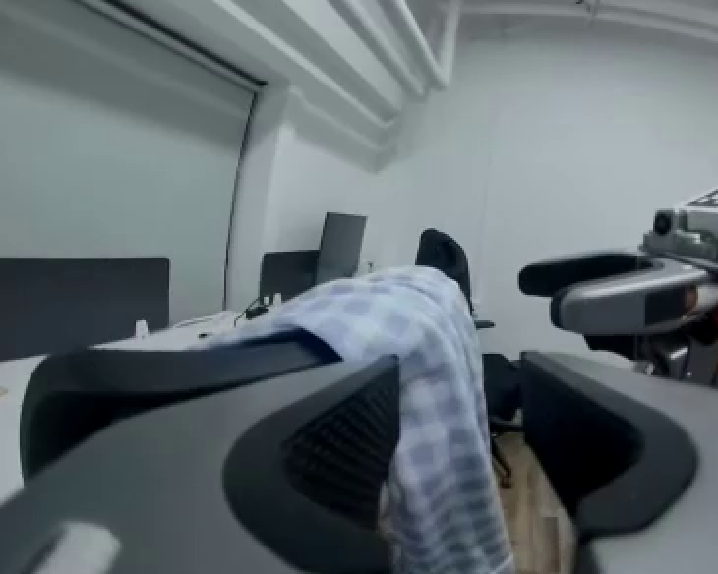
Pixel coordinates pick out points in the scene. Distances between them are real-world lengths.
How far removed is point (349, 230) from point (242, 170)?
1.981 feet

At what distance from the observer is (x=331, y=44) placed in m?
1.149

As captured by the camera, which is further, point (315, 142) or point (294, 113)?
point (315, 142)

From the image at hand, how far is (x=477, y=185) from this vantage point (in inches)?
70.38

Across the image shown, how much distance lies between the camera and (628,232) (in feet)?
4.421

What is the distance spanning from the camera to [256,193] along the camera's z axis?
4.357 ft

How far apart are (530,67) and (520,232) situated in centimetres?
122.7

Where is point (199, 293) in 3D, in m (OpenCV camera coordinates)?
(-0.711, 0.049, 1.365)

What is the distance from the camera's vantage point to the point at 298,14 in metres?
0.944

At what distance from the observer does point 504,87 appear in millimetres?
1573

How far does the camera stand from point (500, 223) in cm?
175.7

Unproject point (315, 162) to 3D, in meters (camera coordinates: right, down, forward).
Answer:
(-0.253, -0.642, 1.522)

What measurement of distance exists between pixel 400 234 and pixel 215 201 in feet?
4.020

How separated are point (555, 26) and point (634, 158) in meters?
1.191

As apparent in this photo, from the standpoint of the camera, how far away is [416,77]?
1.413 metres

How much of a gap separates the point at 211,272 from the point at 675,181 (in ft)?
8.981

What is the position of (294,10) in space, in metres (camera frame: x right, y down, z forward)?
(-0.352, -1.064, 0.922)

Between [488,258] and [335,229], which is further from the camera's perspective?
[488,258]

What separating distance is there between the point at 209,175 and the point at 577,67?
2333mm

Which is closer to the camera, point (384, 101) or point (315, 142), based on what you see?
point (315, 142)

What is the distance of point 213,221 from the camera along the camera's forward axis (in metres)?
1.330
